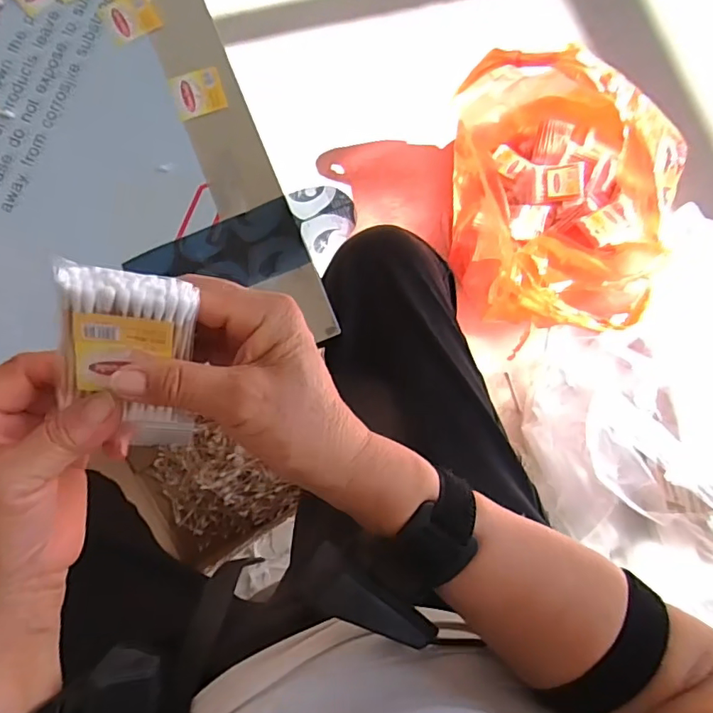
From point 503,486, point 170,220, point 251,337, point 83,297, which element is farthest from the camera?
point 170,220

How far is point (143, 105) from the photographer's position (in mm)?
447

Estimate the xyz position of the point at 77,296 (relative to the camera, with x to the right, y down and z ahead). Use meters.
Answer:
(-0.112, -0.024, 0.212)

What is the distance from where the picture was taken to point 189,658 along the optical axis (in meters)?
0.333

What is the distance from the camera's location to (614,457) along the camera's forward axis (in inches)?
26.43

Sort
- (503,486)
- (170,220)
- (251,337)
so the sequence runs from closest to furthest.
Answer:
(251,337) → (503,486) → (170,220)

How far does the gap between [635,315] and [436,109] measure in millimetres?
497

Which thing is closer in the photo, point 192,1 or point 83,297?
point 83,297

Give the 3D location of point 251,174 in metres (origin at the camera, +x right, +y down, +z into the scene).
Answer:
(-0.088, -0.153, 0.443)

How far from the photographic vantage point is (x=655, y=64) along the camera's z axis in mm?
953

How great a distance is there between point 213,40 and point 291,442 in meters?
0.390

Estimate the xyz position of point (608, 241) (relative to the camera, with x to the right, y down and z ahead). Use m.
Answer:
(0.375, -0.172, 0.785)

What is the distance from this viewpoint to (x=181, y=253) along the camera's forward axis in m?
0.438

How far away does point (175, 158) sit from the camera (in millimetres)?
445

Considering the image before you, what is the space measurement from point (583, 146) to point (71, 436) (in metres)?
0.840

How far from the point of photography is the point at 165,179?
1.453 feet

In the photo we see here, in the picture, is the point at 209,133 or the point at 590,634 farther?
the point at 209,133

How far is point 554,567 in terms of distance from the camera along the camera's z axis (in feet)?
0.829

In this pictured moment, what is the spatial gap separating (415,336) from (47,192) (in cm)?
33.2

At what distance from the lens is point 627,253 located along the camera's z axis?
757 millimetres

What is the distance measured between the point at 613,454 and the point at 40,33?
0.749 metres

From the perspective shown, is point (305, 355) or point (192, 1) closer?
point (305, 355)

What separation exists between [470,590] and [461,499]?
42mm
